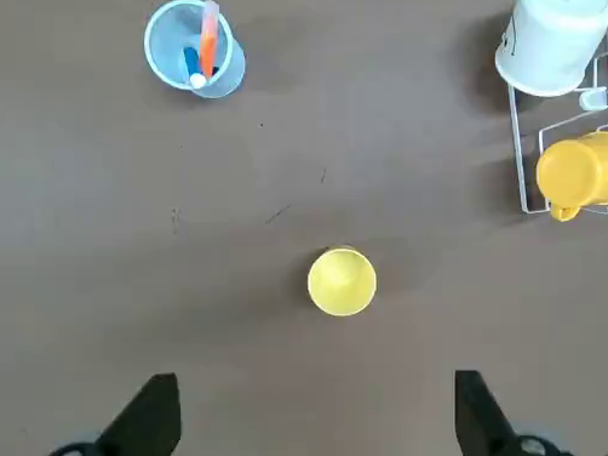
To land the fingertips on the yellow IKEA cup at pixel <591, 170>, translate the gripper 9 inches right, 2 inches up and 11 inches forward.
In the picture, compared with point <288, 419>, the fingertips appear higher.
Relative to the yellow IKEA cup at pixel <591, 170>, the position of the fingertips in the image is lower.
